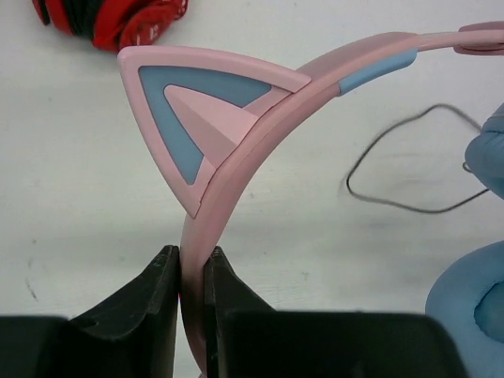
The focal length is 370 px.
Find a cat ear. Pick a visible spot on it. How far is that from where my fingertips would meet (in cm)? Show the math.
Where the fingertips would meet: at (191, 253), depth ≈ 14.9 cm
Cat ear: at (196, 99), depth ≈ 11.1 cm
Ahead = object depth - fingertip depth = 11.1 - 14.9 = -3.8 cm
Right of the fingertips ≈ 0.3 cm
Down from the fingertips ≈ -5.1 cm
Distance = sqrt(ahead^2 + right^2 + down^2) = sqrt((-3.8)^2 + 0.3^2 + (-5.1)^2) = 6.4 cm
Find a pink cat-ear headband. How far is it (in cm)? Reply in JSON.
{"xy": [213, 110], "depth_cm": 11.2}
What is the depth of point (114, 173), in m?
0.394
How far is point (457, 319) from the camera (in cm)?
17.9
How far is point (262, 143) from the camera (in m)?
0.113
